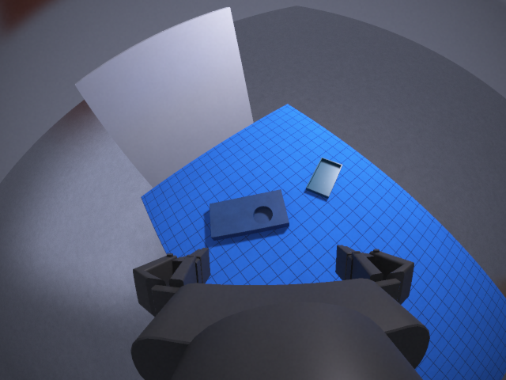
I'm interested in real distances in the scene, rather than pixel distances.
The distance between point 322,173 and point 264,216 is 17.5 cm.
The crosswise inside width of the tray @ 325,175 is 5.1 cm.
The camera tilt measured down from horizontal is 56 degrees.
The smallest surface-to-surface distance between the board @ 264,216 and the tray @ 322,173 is 5.6 cm.
